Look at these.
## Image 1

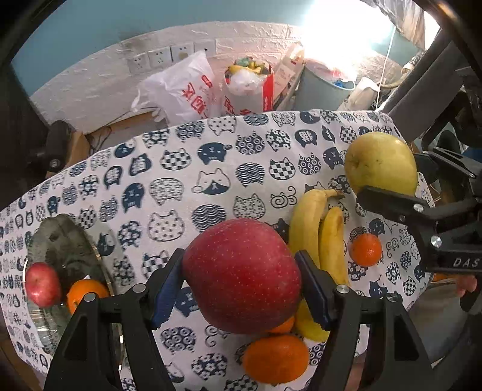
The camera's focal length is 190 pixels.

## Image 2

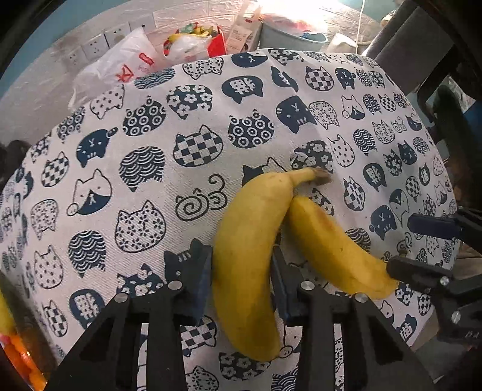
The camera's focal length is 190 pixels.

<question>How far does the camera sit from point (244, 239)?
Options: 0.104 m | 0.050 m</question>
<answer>0.104 m</answer>
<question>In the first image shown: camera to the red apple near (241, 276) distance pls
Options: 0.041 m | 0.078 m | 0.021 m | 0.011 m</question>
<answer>0.078 m</answer>
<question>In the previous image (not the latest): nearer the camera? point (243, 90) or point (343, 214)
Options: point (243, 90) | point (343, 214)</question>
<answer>point (343, 214)</answer>
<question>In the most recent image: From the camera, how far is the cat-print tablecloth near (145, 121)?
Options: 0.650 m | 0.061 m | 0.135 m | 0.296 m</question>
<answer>0.135 m</answer>
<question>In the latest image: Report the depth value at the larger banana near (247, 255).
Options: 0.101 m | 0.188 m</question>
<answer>0.101 m</answer>
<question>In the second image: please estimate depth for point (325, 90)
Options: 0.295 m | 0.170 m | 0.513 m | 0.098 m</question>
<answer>0.170 m</answer>
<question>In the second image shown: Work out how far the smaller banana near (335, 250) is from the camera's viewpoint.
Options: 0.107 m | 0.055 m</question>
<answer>0.107 m</answer>
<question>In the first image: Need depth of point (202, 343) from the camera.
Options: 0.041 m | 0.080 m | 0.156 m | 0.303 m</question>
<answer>0.156 m</answer>
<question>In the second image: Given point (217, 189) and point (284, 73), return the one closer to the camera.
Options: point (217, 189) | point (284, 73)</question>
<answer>point (217, 189)</answer>
